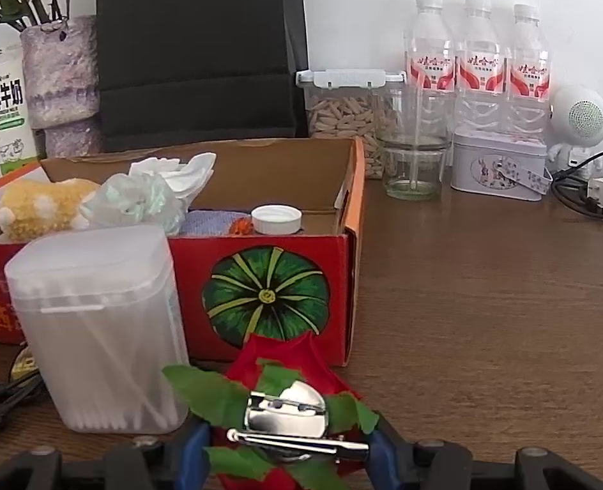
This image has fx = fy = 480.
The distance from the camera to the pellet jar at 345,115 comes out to twenty-one inches.
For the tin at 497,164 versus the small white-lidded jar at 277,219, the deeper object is the tin.
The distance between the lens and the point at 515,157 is nineteen inches.
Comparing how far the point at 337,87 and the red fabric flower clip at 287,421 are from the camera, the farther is the point at 337,87.
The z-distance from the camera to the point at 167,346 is seven inches.
